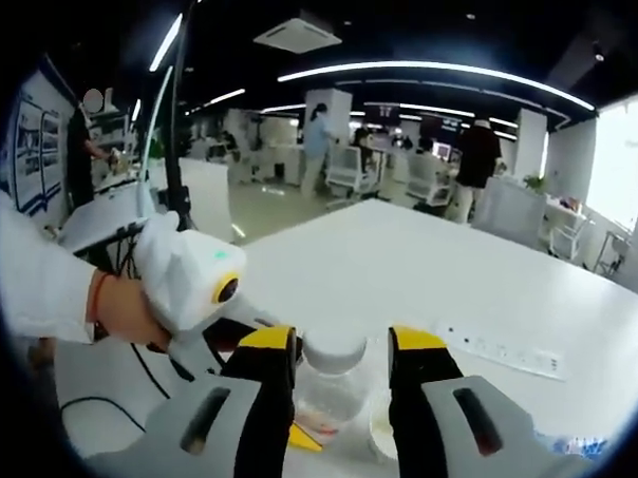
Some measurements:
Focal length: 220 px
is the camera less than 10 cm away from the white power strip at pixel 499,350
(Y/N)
N
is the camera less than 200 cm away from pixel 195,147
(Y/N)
N
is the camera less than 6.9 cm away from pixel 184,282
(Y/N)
N
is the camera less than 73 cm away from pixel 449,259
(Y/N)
Y
